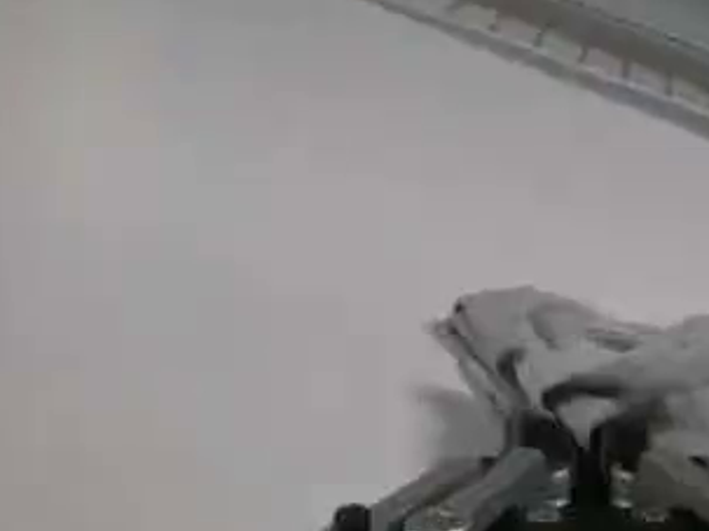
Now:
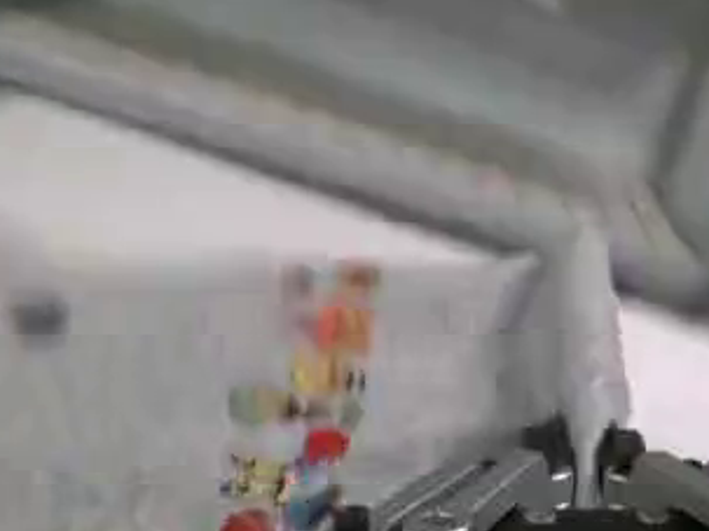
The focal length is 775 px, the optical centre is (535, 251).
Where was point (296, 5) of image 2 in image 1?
out of view
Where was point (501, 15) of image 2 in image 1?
out of view
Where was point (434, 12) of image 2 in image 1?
out of view
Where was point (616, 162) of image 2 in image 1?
out of view
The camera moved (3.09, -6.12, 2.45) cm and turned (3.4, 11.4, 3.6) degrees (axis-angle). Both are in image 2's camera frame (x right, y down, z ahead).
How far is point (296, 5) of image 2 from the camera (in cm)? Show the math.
In image 1: out of view, so can't triangulate
Depth ≈ 116.3 cm
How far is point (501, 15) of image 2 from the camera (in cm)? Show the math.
In image 1: out of view, so can't triangulate
Depth ≈ 120.1 cm
